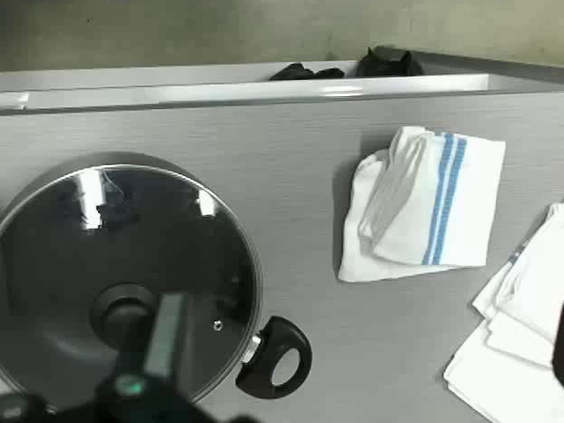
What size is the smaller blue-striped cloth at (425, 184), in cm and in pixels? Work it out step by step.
Actual span ≈ 16.2 cm
Opposite edges: (411, 274), (434, 133)
Apparent span = √((434 - 411)² + (274 - 133)²) = 143 px
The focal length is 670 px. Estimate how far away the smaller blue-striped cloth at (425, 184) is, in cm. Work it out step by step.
Distance from the camera = focal length · actual span / apparent span = 670 · 16.2 / 143 = 75.9 cm
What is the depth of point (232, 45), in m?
1.581
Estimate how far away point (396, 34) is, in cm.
165.8
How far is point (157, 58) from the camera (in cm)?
155.2
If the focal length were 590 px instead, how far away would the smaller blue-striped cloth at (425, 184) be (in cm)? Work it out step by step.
Distance from the camera = focal length · actual span / apparent span = 590 · 16.2 / 143 = 66.8 cm
